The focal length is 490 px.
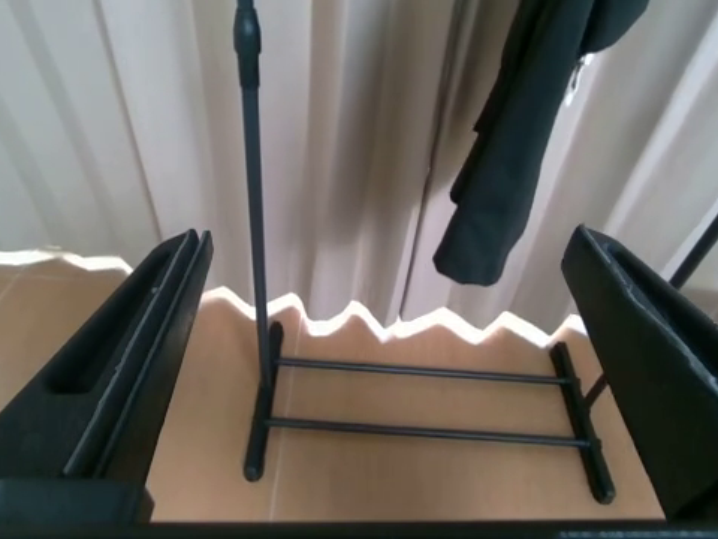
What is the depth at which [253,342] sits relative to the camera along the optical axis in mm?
1330

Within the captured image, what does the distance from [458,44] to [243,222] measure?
63.9cm

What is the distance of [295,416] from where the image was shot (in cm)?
118.3

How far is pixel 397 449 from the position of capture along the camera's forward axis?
114.1cm

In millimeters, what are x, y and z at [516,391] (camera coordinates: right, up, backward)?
(411, -318, -1284)

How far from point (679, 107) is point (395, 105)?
0.587 meters

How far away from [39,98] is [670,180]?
1.417 meters

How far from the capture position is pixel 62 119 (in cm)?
107.4

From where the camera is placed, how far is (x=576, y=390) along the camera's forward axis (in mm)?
1258

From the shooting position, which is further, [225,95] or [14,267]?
[14,267]

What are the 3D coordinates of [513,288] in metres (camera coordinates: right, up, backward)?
(0.429, -0.051, -1.368)

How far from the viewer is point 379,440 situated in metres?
1.152

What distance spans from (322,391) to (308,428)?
11.1cm

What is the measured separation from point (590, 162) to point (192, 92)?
34.10 inches

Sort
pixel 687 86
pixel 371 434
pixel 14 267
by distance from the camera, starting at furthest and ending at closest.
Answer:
pixel 14 267
pixel 371 434
pixel 687 86

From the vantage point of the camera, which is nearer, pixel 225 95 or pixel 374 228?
pixel 225 95

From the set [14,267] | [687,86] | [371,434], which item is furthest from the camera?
[14,267]

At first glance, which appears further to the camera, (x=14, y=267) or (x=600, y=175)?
(x=14, y=267)

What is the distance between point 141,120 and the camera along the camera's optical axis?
1034 mm

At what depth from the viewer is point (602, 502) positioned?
1.085 m

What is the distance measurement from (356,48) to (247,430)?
2.816 feet

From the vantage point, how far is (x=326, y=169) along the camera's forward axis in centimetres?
105.6

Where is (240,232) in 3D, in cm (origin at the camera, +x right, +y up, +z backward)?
(-30.3, 9.4, -123.9)
